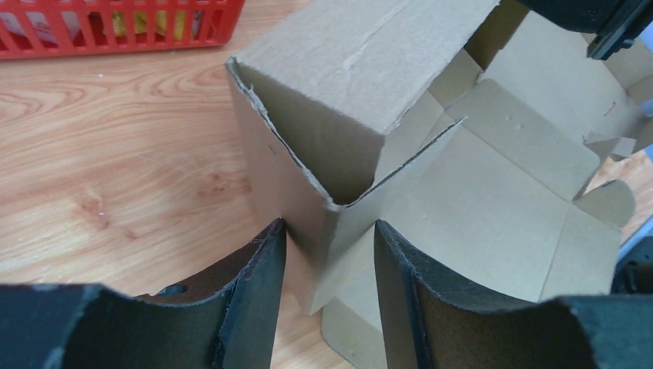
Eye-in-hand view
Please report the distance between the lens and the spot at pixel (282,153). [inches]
4 in
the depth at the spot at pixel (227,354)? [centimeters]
7 cm
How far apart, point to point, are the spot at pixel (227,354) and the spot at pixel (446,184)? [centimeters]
32 cm
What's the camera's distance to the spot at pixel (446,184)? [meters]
0.35 m
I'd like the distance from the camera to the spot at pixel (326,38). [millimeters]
112 mm
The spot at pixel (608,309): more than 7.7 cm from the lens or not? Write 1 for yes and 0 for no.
0
